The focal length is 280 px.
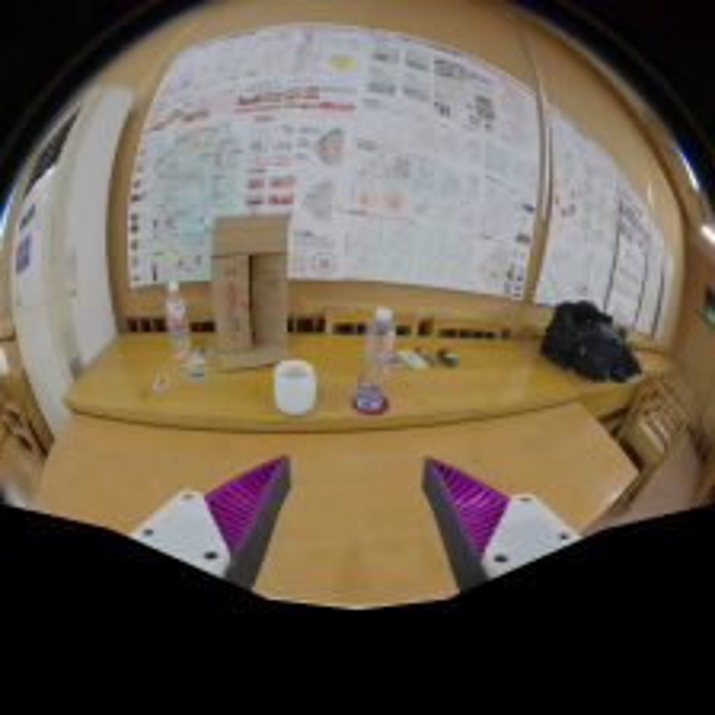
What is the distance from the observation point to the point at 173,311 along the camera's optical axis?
0.671 m

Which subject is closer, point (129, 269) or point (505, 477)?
point (505, 477)

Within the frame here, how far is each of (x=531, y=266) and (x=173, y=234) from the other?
1468 millimetres

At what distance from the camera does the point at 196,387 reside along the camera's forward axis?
0.626 m

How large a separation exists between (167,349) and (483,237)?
48.23 inches

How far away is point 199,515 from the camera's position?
0.259 feet

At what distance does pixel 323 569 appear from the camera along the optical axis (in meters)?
0.339

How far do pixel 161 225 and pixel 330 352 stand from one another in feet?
2.568

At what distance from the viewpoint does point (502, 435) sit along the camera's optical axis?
0.665 metres

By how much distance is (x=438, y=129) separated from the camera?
0.719 m

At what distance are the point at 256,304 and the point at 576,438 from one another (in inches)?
43.07

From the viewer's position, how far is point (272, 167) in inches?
28.44

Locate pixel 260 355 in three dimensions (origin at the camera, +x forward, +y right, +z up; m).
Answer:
(0.795, -0.290, 0.002)

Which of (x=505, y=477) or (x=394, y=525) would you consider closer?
(x=394, y=525)

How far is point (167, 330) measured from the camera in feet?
3.075

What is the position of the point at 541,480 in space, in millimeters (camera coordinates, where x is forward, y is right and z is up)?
(522, 449, -304)

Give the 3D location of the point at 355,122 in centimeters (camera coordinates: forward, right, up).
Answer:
(68.4, -0.7, 78.3)

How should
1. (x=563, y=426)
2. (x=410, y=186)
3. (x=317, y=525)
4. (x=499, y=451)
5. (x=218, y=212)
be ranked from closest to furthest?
(x=317, y=525)
(x=499, y=451)
(x=563, y=426)
(x=218, y=212)
(x=410, y=186)

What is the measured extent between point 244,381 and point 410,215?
2.493ft

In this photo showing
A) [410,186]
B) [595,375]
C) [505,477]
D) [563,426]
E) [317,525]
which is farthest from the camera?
[595,375]

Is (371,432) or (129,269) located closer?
(371,432)

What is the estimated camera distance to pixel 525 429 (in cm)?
69.2

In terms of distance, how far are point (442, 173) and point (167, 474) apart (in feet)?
3.922
